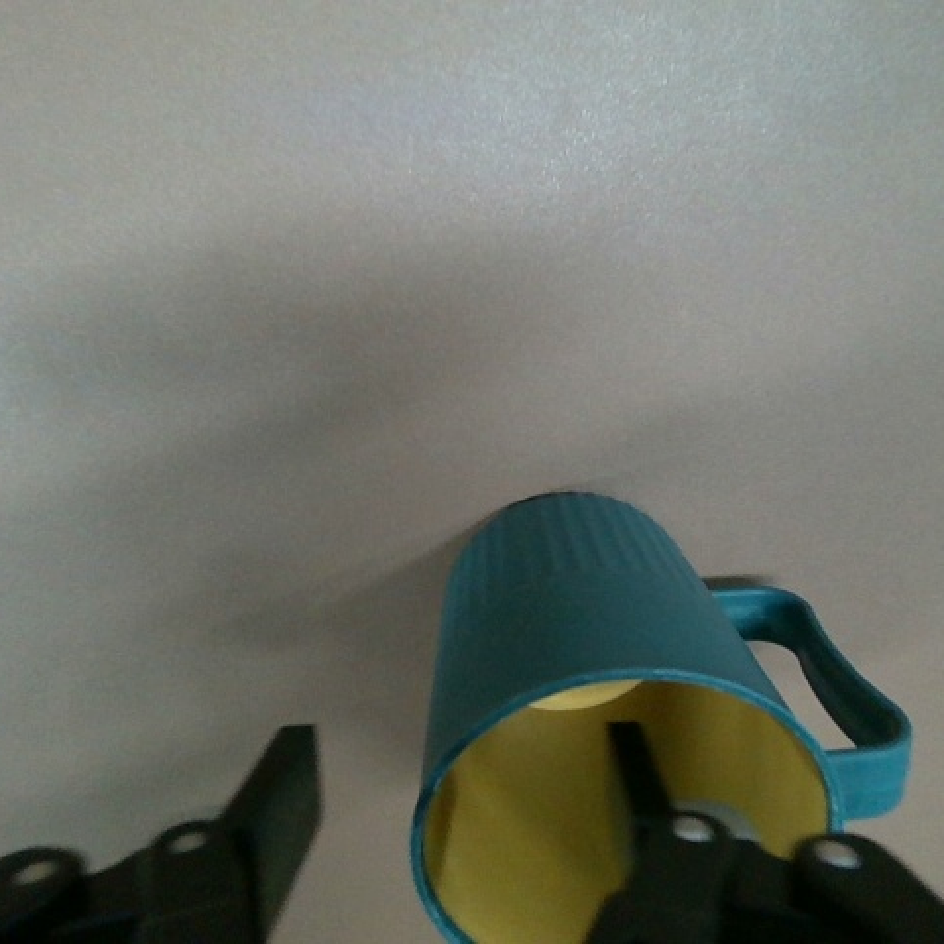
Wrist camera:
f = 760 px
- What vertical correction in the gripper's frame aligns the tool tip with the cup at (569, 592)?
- 34 mm up
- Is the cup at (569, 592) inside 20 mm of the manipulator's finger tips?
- no
